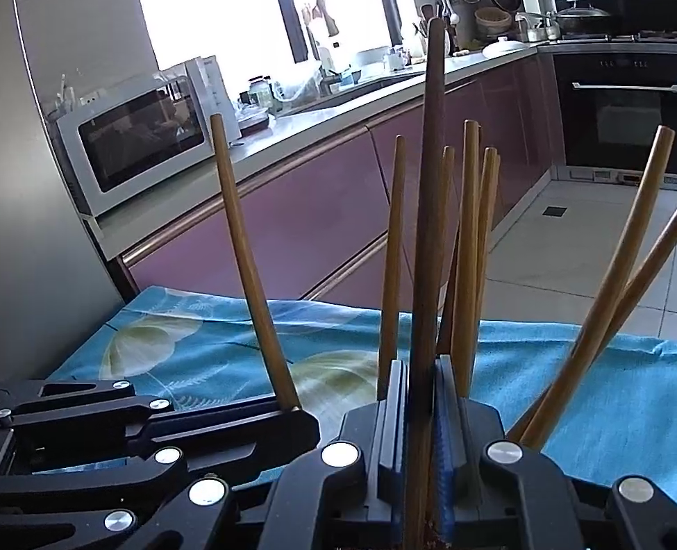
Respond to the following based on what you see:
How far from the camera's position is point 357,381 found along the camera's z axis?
0.33 m

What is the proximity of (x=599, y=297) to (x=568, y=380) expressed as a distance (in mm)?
24

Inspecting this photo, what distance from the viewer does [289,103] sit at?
148.2cm

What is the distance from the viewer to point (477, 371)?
0.962 ft

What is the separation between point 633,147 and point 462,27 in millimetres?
1201

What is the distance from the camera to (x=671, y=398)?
20.4 cm

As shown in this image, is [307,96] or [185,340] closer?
[185,340]

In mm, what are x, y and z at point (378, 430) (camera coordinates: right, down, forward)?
(8, 34, 89)

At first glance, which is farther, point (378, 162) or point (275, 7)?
point (275, 7)

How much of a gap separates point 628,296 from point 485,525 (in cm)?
7.1

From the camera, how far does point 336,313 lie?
399 millimetres

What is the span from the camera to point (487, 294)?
1525mm

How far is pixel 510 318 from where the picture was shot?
54.16 inches

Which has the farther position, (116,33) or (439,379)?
(116,33)

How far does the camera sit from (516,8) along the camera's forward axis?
209.8cm

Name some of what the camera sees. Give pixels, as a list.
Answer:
- dark wooden chopstick (431,177)

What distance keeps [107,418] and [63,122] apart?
0.89 meters

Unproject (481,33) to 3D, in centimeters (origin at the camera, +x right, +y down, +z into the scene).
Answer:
(82.2, -149.4, 221.5)
